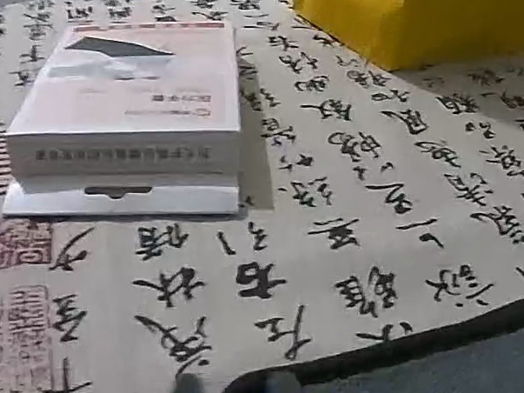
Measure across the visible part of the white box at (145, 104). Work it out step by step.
Physical size: about 9.4 cm
Edge pixels: (21, 107), (238, 103)
Apparent size = sqrt((238 - 21)^2 + (107 - 103)^2) = 217 px
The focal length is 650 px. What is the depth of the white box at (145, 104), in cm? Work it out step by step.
Depth = focal length * physical size / apparent size = 650 * 9.4 / 217 = 28.2 cm
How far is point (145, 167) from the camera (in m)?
0.257
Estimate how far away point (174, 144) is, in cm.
25.3
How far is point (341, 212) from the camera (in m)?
0.250
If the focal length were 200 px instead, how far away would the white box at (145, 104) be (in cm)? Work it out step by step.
Depth = focal length * physical size / apparent size = 200 * 9.4 / 217 = 8.7 cm
